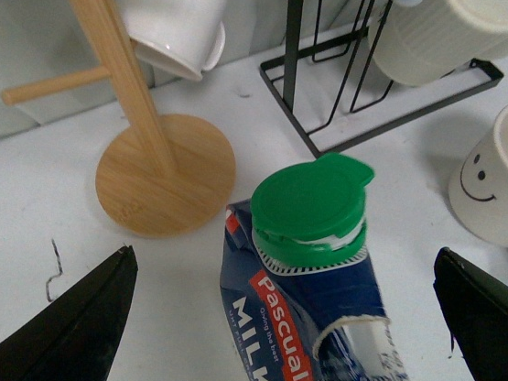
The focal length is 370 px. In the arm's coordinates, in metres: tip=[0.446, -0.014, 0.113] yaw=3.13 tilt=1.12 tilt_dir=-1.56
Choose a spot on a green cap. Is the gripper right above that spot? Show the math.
Green cap: at (311, 201)
Where the gripper would land: (278, 249)
Error right in the image ≈ 0.008 m
Error up in the image ≈ 0.008 m
Image right, in the arm's axes = (cos(yaw), sin(yaw)) = (cos(3.13), sin(3.13)) = (-1.000, 0.012)
Image up, in the arm's axes = (-sin(yaw), cos(yaw)) = (-0.012, -1.000)
Move = error right × image right + error up × image up = 0.008 × (-1.000, 0.012) + 0.008 × (-0.012, -1.000) = (-0.008, -0.008) m
Target = tip + move = (0.446, -0.014) + (-0.008, -0.008) = (0.438, -0.022) m
Length of the move = √((-0.008)² + (-0.008)²) = 0.011 m
Lined up (within 0.02 m)? 0.011 < 0.02, so yes
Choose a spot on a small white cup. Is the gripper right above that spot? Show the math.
Small white cup: at (494, 186)
Where the gripper would land: (278, 249)
Error right in the image ≈ 0.161 m
Error up in the image ≈ 0.097 m
Image right, in the arm's axes = (cos(yaw), sin(yaw)) = (cos(3.13), sin(3.13)) = (-1.000, 0.012)
Image up, in the arm's axes = (-sin(yaw), cos(yaw)) = (-0.012, -1.000)
Move = error right × image right + error up × image up = 0.161 × (-1.000, 0.012) + 0.097 × (-0.012, -1.000) = (-0.162, -0.095) m
Target = tip + move = (0.446, -0.014) + (-0.162, -0.095) = (0.284, -0.109) m
Length of the move = √((-0.162)² + (-0.095)²) = 0.188 m
Lined up (within 0.02 m)? 0.188 ≥ 0.02, so no
